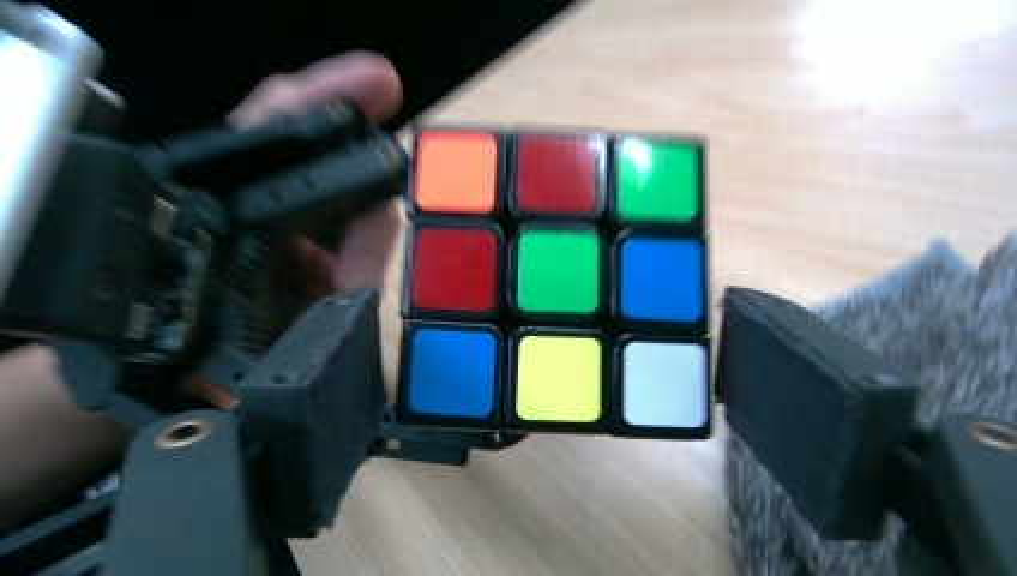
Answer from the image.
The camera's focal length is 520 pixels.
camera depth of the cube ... 11.3 cm.
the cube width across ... 6.3 cm.
